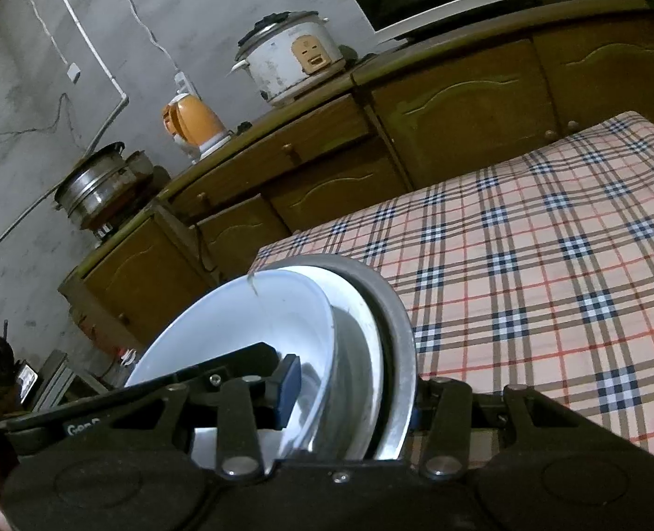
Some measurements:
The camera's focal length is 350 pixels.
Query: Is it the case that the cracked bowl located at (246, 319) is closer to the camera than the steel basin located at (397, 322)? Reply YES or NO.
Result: NO
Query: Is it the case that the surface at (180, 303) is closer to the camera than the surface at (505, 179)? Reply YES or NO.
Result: NO
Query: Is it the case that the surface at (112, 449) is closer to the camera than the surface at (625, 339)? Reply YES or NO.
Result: YES
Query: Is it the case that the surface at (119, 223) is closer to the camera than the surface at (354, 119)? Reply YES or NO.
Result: NO
